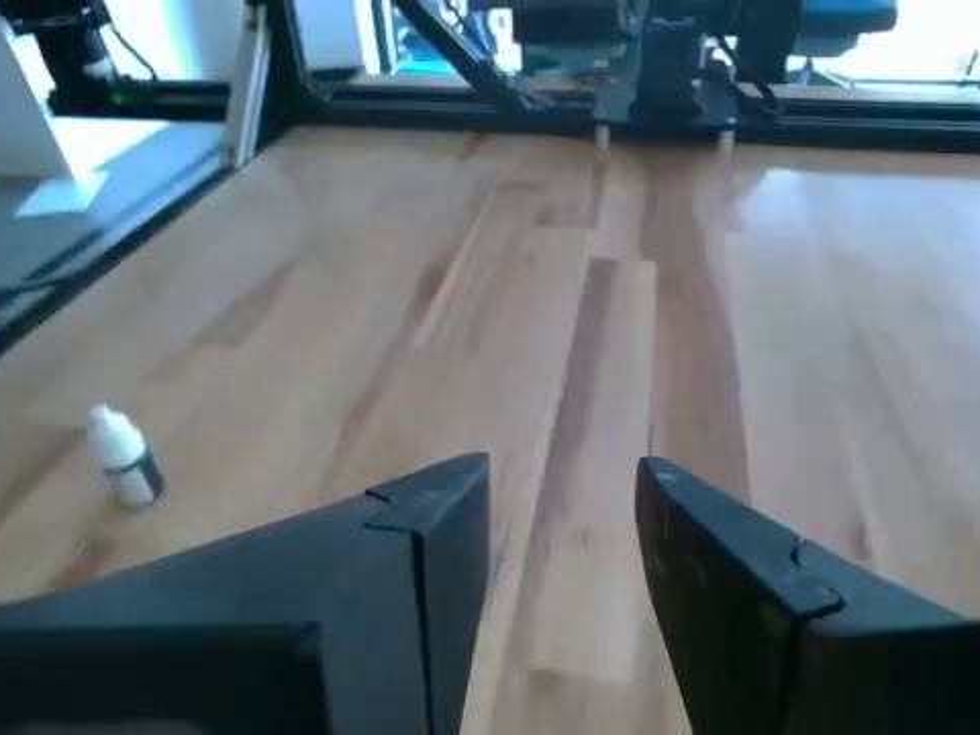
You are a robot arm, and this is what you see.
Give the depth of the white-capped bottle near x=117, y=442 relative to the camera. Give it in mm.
265mm

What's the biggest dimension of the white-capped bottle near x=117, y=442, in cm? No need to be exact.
5cm

